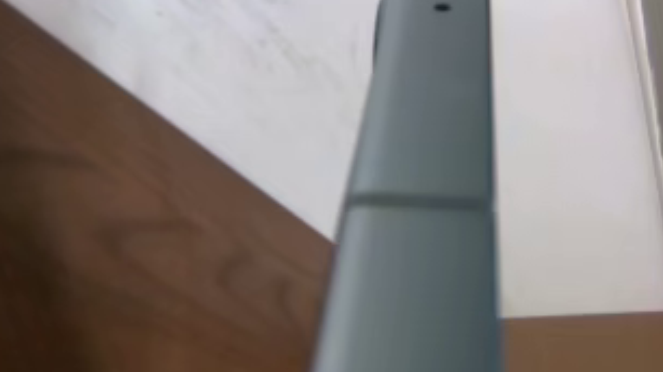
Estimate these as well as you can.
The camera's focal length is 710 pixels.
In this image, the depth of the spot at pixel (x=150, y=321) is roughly 53.8 cm.
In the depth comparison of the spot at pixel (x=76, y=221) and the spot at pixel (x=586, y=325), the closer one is the spot at pixel (x=76, y=221).
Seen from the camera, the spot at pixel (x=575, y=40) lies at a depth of 41.7 cm.
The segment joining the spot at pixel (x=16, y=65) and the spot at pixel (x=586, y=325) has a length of 81.1 cm.
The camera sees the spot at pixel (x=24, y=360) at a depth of 44.1 cm.
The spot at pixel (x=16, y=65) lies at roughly 45.7 cm from the camera.
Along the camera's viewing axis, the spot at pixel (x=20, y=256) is 44.5 cm out.
